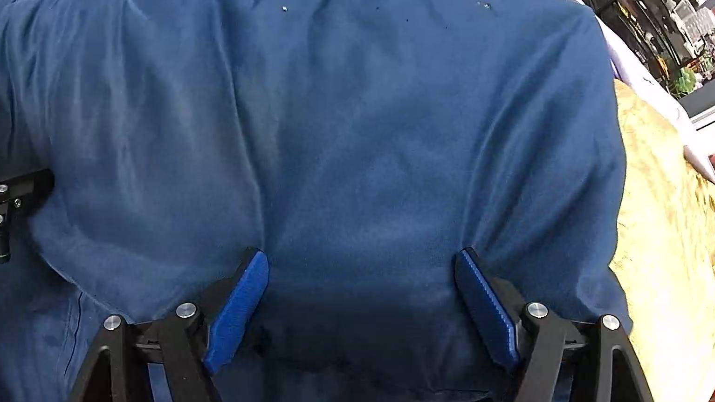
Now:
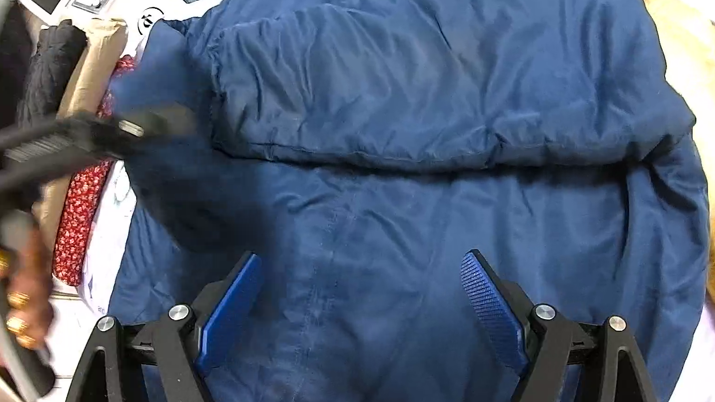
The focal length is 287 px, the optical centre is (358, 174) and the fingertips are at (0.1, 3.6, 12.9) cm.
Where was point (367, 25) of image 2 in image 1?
[127, 35]
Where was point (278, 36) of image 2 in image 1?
[40, 35]
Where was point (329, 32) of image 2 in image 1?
[83, 39]
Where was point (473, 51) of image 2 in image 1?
[273, 130]
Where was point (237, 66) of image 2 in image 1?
out of view
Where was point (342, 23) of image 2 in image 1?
[101, 23]
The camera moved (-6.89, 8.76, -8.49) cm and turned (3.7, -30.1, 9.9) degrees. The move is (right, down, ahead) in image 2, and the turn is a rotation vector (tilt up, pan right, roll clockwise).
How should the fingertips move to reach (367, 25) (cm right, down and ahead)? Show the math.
Match in image 1: (127, 35)
Lens distortion: large, but it mostly cancels out here
Corrected for the turn = (127, 35) rotated by (-3.7, 30.1, -9.9) degrees = (303, 105)
Shift in y = 105 - 25 = 80 px
Pixels from centre = 105 - 174 = -69 px
Depth = (focal length * move down - pixels from centre * move ahead) / shift = (287 * 8.76 - (-69) * (-8.49)) / 80 = (2514.12 - 585.81) / 80 = 1928.31 / 80 = 24.1 cm
Right of the camera ≈ 0.8 cm
Down from the camera ≈ -13.9 cm
From the fingertips = (right, down, depth) - fingertips = (0.8, -13.9, 24.1) - (0.1, 3.6, 12.9) = (0.7, -17.5, 11.2) cm
Would the fingertips close on that exact spot? no
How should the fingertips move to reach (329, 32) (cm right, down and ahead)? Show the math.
Match in image 1: (83, 39)
Lens distortion: large, but it mostly cancels out here
Corrected for the turn = (83, 39) rotated by (-3.7, 30.1, -9.9) degrees = (279, 118)
Shift in y = 118 - 32 = 86 px
Pixels from centre = 118 - 174 = -56 px
Depth = (focal length * move down - pixels from centre * move ahead) / shift = (287 * 8.76 - (-56) * (-8.49)) / 86 = (2514.12 - 475.44) / 86 = 2038.68 / 86 = 23.7 cm
Right of the camera ≈ -2.6 cm
Down from the camera ≈ -12.9 cm
From the fingertips = (right, down, depth) - fingertips = (-2.6, -12.9, 23.7) - (0.1, 3.6, 12.9) = (-2.7, -16.5, 10.8) cm
Would the fingertips close on that exact spot? no
